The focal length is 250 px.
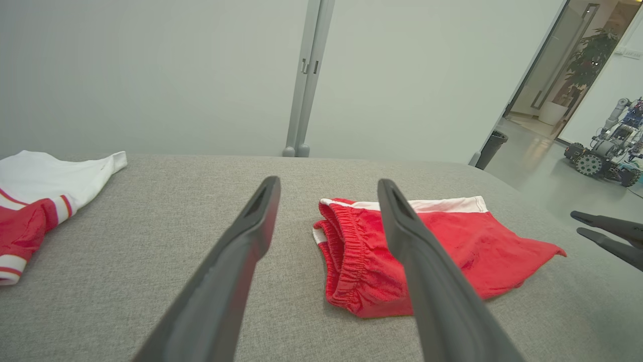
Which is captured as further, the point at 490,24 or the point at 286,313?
the point at 490,24

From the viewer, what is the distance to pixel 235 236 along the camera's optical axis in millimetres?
72

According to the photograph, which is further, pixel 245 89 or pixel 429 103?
pixel 429 103

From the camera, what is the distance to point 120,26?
0.450 metres

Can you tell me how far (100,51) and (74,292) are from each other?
499 millimetres

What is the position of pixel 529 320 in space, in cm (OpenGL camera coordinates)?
(22.3, -15.8, -24.9)

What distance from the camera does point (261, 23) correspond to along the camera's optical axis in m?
0.545

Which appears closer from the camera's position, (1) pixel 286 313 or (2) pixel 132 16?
(1) pixel 286 313

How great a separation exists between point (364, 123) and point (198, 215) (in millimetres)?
653

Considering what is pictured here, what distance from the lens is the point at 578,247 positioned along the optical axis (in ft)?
1.300

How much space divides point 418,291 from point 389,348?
17.1 cm

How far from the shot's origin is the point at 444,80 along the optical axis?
845 millimetres

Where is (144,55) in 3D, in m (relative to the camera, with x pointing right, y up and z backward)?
(-0.361, 0.242, -0.491)

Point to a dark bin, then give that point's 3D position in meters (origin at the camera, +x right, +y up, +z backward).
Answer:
(490,148), at (0.850, 0.125, -1.209)

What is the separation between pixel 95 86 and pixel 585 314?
884 millimetres

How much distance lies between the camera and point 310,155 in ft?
2.648

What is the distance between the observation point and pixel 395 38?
69.4cm

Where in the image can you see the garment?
[452,251]

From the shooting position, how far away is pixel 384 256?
20.5 cm
